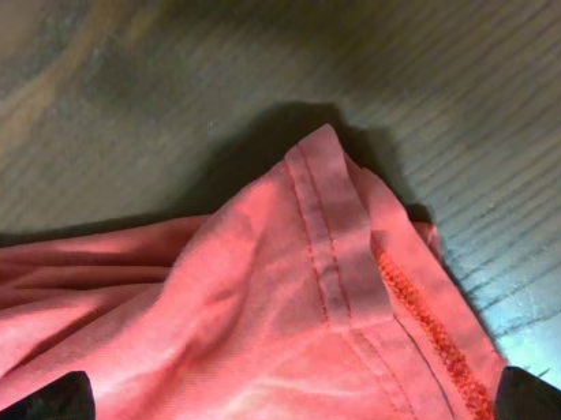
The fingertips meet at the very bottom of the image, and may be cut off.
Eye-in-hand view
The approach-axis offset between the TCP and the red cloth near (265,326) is 39 mm.
